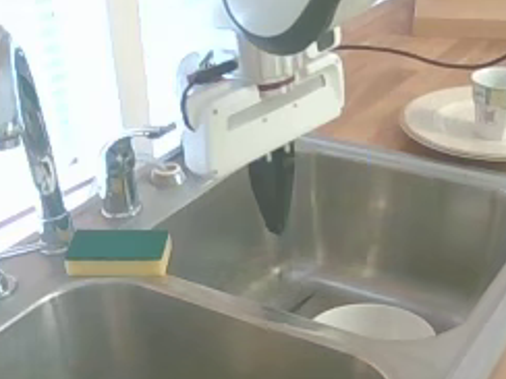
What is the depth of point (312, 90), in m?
0.824
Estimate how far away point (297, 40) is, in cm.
61.9
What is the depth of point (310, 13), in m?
0.598
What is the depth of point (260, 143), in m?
0.789
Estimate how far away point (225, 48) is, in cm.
74.5
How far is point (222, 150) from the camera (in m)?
0.756
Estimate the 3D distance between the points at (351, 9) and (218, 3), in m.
0.144
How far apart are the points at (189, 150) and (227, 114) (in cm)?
4.7
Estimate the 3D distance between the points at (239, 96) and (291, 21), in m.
0.153
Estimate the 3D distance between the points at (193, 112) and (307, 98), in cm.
14.0
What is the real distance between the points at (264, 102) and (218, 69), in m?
0.061
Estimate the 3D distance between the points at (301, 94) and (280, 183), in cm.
9.1
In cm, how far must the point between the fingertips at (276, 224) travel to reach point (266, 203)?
3.3
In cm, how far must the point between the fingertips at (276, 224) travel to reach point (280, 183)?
5.1
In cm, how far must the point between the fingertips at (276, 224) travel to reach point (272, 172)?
6.8
